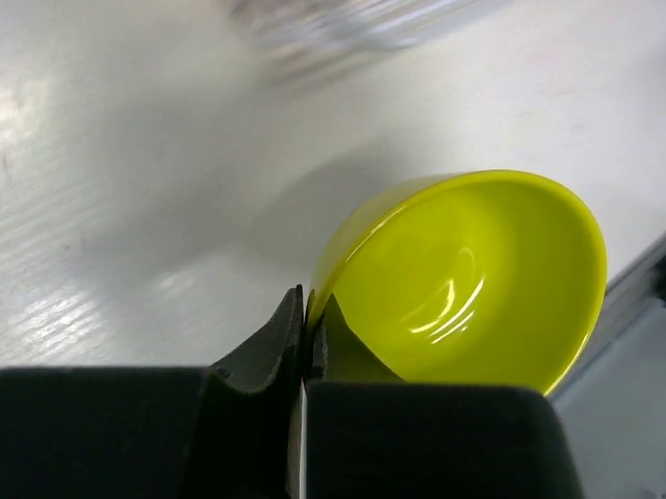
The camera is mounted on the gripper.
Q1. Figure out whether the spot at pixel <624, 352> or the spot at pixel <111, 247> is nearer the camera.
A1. The spot at pixel <111, 247>.

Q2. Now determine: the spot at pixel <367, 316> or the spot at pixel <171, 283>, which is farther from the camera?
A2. The spot at pixel <171, 283>.

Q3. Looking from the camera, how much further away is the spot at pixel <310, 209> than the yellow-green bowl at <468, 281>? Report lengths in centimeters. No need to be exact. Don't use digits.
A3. Five centimetres.

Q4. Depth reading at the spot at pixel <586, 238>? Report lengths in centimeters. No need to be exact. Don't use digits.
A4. Fourteen centimetres.

